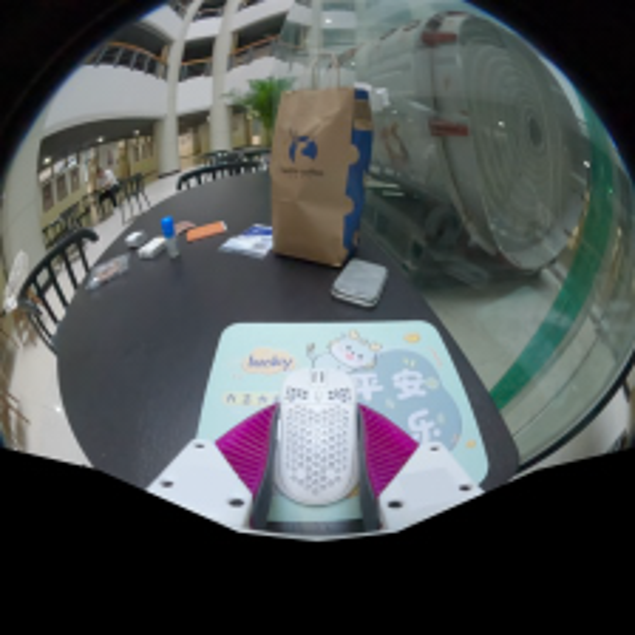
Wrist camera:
how far away is the spot at 199,333 from the camera in this shot
Tell me briefly.

Somewhere near 28.1 cm.

Depth to the spot at 211,231, please. Answer in a sentence.

The spot at 211,231 sits about 51.0 cm away.

Depth of the spot at 290,259 from the viewer? Tell me briefly.

Around 41.7 cm.

Do you think the spot at 222,318 or the spot at 214,409 is closer to the camera? Answer in a sentence.

The spot at 214,409 is in front.

